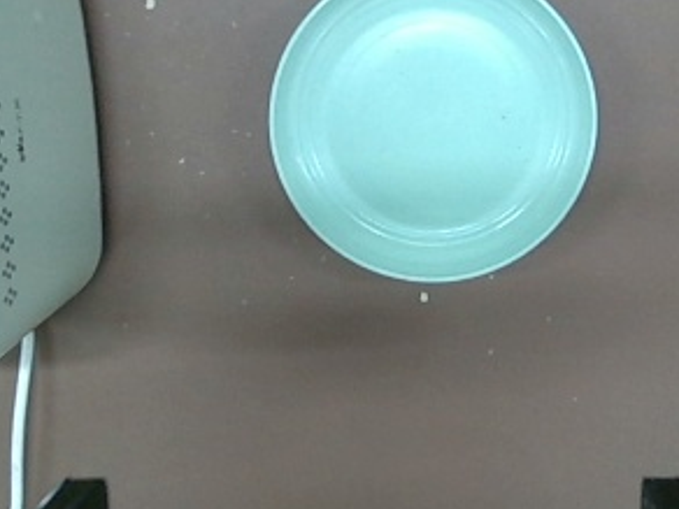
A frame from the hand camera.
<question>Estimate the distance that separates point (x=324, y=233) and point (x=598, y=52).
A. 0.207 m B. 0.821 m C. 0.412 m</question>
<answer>A</answer>
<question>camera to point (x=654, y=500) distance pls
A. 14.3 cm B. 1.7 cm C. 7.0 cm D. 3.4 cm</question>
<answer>A</answer>
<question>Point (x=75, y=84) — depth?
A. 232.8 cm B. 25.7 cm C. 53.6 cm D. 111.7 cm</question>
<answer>C</answer>
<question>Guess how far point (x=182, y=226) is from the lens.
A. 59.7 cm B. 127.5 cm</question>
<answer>A</answer>
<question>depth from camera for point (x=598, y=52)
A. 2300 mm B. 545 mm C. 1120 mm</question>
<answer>B</answer>
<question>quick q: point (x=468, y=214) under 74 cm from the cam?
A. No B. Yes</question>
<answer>B</answer>
